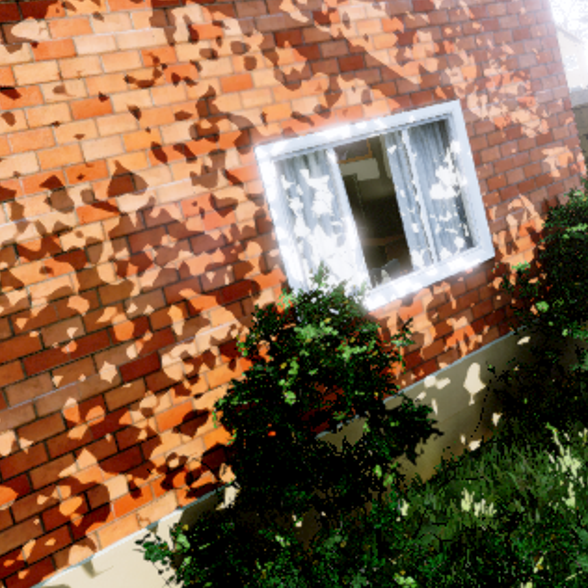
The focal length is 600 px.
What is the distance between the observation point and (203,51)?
3.80m

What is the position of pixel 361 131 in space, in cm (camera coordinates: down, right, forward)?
(-127, 53, 444)

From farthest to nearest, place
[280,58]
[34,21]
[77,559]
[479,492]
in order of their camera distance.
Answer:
1. [479,492]
2. [280,58]
3. [77,559]
4. [34,21]

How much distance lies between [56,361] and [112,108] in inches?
60.9

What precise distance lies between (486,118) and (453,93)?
0.43 metres

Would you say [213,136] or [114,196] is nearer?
[114,196]

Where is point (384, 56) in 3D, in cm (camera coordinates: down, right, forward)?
(-191, 73, 451)

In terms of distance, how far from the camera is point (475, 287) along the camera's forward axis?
5156 mm

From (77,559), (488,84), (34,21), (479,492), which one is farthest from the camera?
(488,84)

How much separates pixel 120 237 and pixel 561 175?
420 centimetres

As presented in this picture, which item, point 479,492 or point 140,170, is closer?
point 140,170

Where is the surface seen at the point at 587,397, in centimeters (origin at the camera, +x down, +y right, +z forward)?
(83, 251, 530)

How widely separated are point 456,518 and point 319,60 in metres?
3.42

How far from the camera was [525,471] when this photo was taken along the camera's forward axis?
4.68 metres

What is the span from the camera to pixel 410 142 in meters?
4.89

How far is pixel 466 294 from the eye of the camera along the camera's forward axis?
5112 millimetres

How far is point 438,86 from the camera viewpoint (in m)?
4.80

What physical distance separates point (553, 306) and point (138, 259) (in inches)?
135

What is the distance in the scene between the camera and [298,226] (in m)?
4.42

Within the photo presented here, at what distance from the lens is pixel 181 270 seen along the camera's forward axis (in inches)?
153

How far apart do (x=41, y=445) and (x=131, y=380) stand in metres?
0.59

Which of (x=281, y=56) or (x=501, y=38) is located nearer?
(x=281, y=56)

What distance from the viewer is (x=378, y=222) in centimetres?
865
